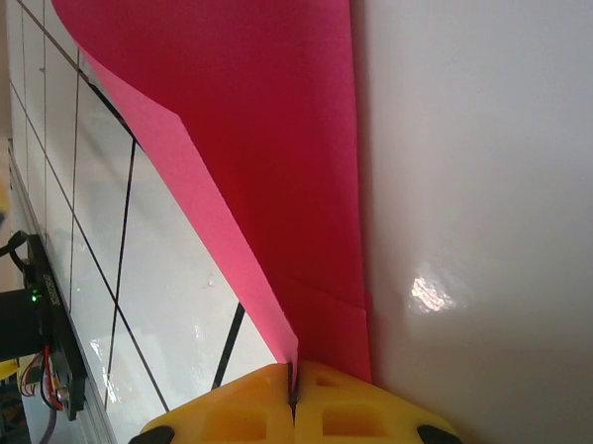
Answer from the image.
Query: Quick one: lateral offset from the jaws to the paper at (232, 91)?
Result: 0.6 in left or so.
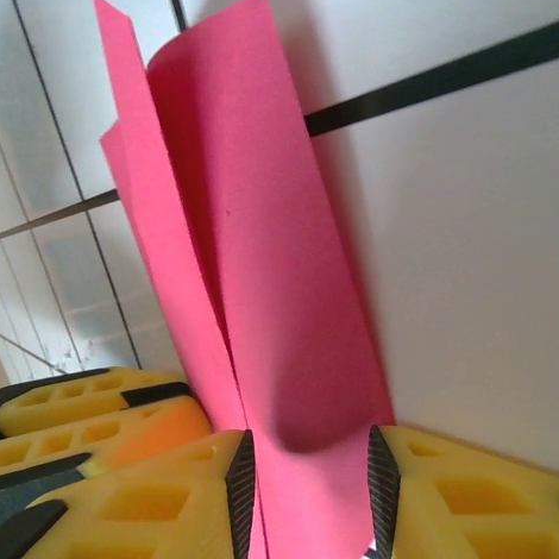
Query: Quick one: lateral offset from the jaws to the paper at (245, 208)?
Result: 0.5 in left or so.
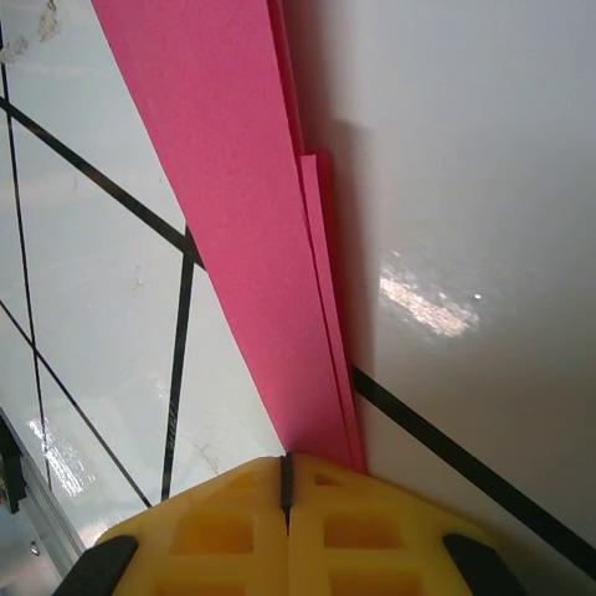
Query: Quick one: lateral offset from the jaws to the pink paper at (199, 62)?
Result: 0.6 in left or so.
